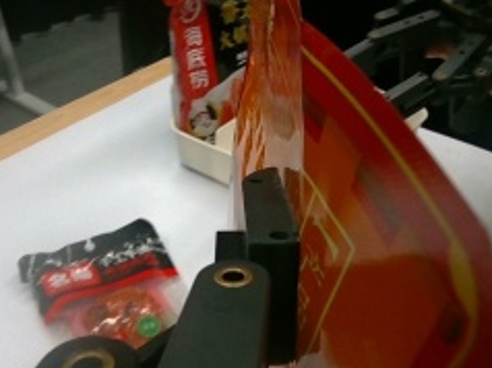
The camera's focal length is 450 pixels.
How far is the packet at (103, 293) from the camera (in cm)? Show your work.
True span ≈ 11.0 cm
Edge pixels: (41, 313), (177, 271)
Apparent span = √((177 − 41)² + (313 − 271)²) = 142 px
Depth = focal length × true span / apparent span = 450 × 11.0 / 142 = 34.9 cm
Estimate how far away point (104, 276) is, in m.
0.369
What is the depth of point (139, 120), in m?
0.568
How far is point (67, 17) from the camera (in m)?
2.306
